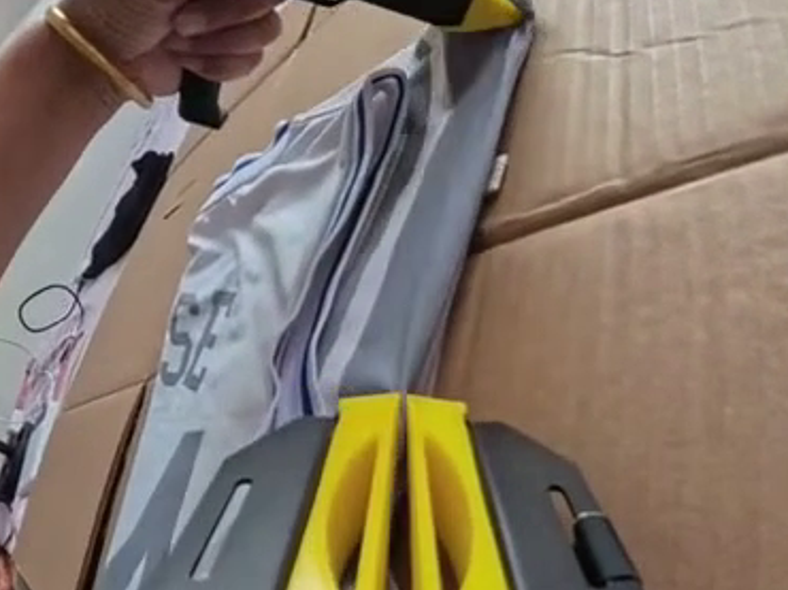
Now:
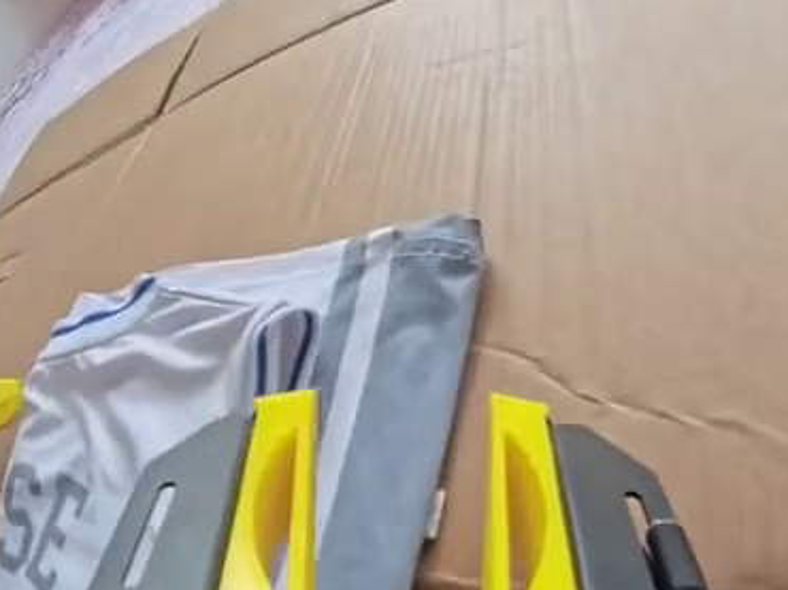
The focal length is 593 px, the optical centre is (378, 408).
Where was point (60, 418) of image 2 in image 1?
[217, 252]
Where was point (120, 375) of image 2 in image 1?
[263, 198]
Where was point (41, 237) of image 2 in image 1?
[210, 161]
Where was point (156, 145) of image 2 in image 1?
[301, 58]
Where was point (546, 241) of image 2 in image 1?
out of view
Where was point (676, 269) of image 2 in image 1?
out of view
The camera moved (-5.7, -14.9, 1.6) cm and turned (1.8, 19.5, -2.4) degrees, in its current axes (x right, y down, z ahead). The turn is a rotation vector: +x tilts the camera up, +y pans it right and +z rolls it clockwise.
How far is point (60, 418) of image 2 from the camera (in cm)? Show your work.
Same point in image 1: (217, 252)
Lens distortion: too large to triangulate
Depth ≈ 44.1 cm
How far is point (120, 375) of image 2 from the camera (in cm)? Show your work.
Same point in image 1: (263, 198)
Lens distortion: too large to triangulate
Depth ≈ 41.1 cm
